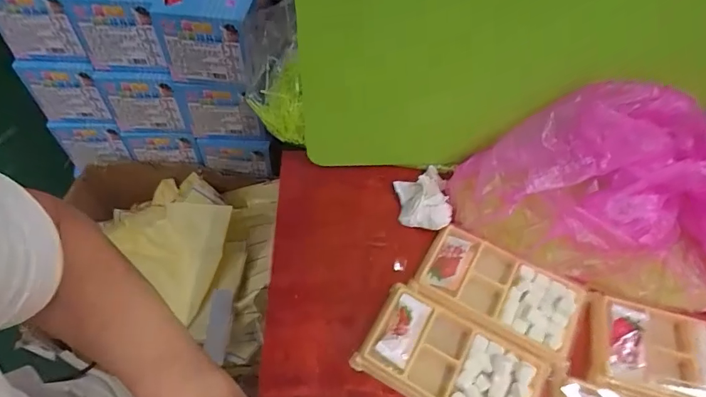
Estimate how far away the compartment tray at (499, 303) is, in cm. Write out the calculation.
Edges: (427, 251), (576, 330)
True span ≈ 14.6 cm
Span in pixels = √((576 − 427)² + (330 − 251)²) = 169 px
Focal length ≈ 440 px
Distance from the camera = focal length × true span ÷ span in pixels = 440 × 14.6 ÷ 169 = 38.0 cm
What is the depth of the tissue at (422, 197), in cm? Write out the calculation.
Edges: (430, 165), (430, 230)
True span ≈ 6.3 cm
Span in pixels = 230 − 165 = 65 px
Distance from the camera = focal length × true span ÷ span in pixels = 440 × 6.3 ÷ 65 = 42.6 cm
